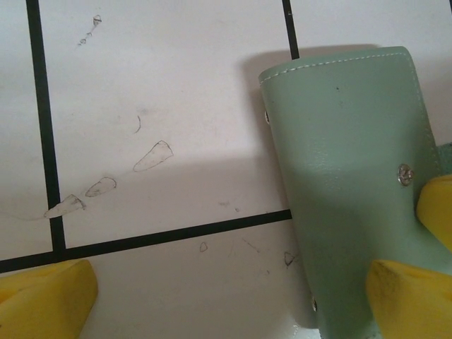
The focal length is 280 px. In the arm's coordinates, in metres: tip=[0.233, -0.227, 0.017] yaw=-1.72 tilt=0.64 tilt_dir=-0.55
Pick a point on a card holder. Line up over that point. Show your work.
Card holder: pixel (346, 156)
Spot straight below the gripper: (220, 265)
Error right in the image ≈ 0.043 m
Error up in the image ≈ 0.041 m
Image right, in the arm's axes = (cos(yaw), sin(yaw)) = (cos(-1.72), sin(-1.72)) = (-0.149, -0.989)
Image up, in the arm's axes = (-sin(yaw), cos(yaw)) = (0.989, -0.149)
Move = error right × image right + error up × image up = 0.043 × (-0.149, -0.989) + 0.041 × (0.989, -0.149) = (0.034, -0.049) m
New position = tip + move = (0.233, -0.227) + (0.034, -0.049) = (0.267, -0.276) m
Length of the move = √(0.034² + (-0.049)²) = 0.060 m
Lined up to begin with (within 0.02 m)? 0.060 ≥ 0.02, so no
